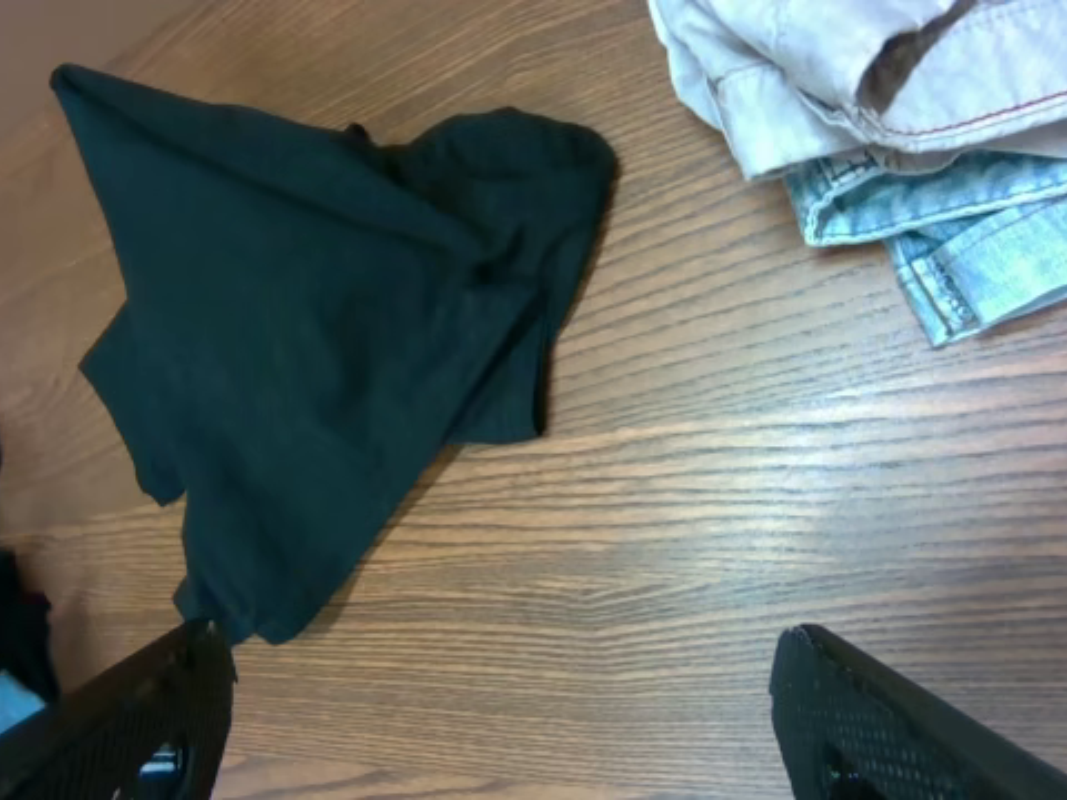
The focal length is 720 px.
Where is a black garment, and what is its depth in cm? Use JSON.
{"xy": [352, 270], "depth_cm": 39.4}
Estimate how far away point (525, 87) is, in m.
0.391
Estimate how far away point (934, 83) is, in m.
0.221
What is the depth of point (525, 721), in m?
0.356
